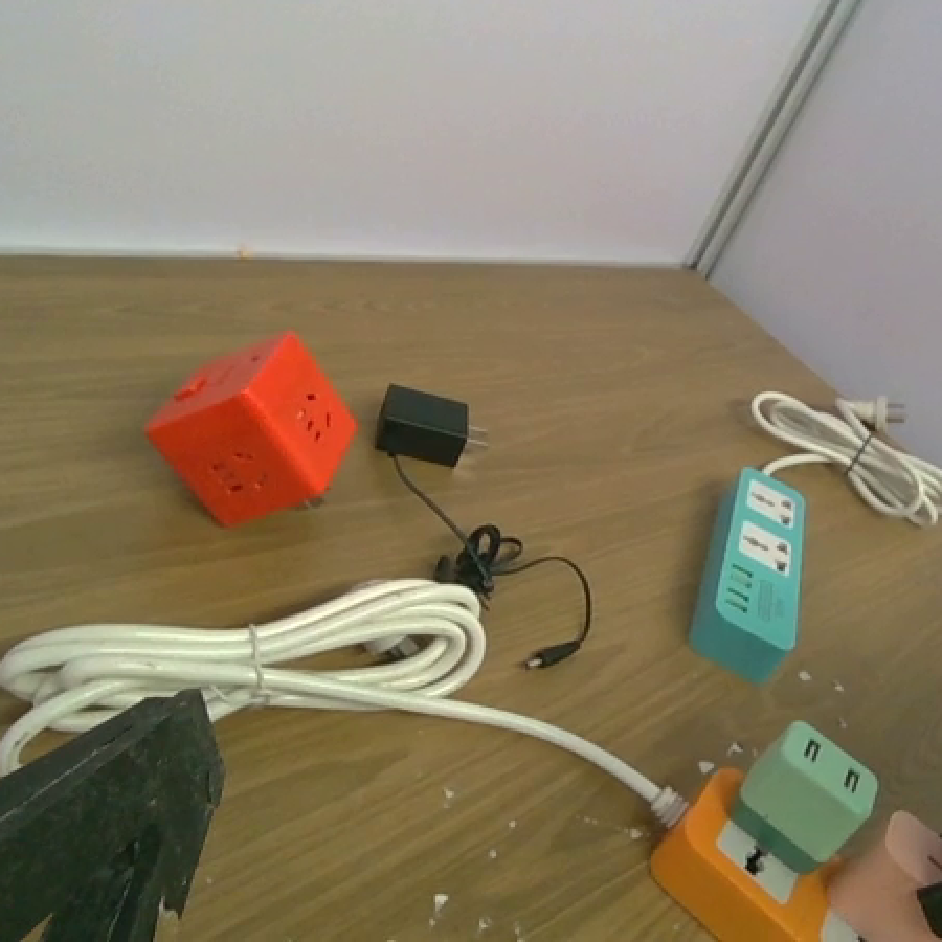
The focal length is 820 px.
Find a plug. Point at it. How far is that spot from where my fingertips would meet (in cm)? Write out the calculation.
Where the fingertips would meet: at (587, 742), depth ≈ 9.5 cm
Plug: at (423, 428), depth ≈ 46.4 cm
Forward = object depth - fingertip depth = 46.4 - 9.5 = 36.9 cm
Right of the fingertips ≈ -8.9 cm
Down from the fingertips ≈ -4.6 cm
Distance = √(forward² + right² + down²) = √(36.9² + (-8.9)² + (-4.6)²) = 38.2 cm
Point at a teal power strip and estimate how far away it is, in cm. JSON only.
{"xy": [744, 626], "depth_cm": 43.2}
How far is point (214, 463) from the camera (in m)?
0.361
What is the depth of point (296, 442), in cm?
35.9
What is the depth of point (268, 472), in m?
0.360
